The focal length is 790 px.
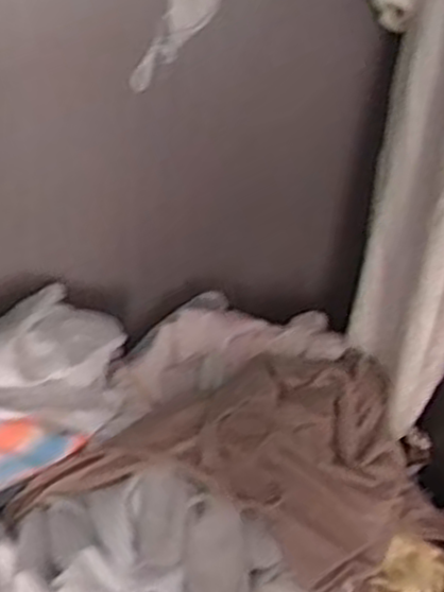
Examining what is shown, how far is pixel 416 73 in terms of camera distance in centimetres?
99.3

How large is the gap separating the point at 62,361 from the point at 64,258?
22.1 cm

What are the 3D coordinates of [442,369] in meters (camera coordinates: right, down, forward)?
(0.284, 0.094, 1.025)

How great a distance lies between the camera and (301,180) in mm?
1211

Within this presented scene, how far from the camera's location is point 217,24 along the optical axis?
1097 mm

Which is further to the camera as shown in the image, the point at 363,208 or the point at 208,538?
the point at 363,208

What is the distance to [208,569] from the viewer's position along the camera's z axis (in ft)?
3.23

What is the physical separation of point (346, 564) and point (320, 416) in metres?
0.18

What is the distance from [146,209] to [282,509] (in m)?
0.50

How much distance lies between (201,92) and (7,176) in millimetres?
311

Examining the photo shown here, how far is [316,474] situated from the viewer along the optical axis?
104.1 cm

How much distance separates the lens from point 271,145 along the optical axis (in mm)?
1187

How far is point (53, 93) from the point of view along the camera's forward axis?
1141 millimetres

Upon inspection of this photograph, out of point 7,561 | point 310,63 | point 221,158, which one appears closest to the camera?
point 7,561

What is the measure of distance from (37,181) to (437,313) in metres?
0.62

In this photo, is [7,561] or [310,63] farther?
[310,63]

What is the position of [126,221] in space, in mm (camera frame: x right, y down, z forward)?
(-149, -120, 1256)

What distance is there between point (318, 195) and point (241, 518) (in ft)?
1.60

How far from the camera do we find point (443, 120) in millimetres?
928

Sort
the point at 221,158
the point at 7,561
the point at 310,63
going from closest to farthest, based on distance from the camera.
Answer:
the point at 7,561 → the point at 310,63 → the point at 221,158

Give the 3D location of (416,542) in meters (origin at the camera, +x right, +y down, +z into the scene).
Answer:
(0.254, 0.315, 1.069)

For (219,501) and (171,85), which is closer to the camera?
(219,501)

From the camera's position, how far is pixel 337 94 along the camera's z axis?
1.10m
